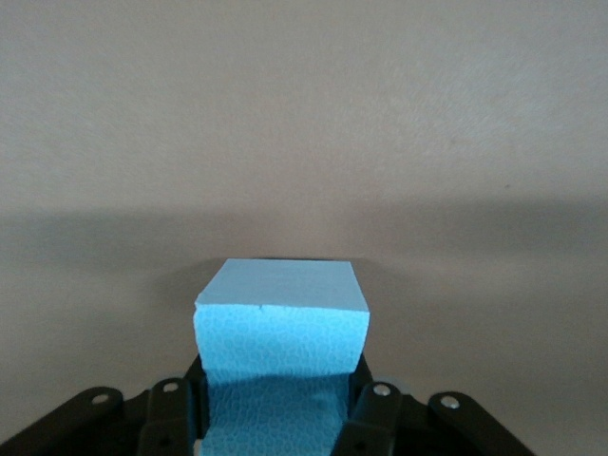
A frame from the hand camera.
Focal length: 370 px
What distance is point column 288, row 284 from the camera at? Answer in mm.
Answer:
144 mm
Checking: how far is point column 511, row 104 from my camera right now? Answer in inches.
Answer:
7.1 in
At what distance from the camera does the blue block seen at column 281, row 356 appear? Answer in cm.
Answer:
12.5 cm
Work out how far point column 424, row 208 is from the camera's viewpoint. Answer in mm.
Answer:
188 mm
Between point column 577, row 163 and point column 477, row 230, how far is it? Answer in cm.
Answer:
6.1 cm
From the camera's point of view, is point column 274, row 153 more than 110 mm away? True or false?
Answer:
True
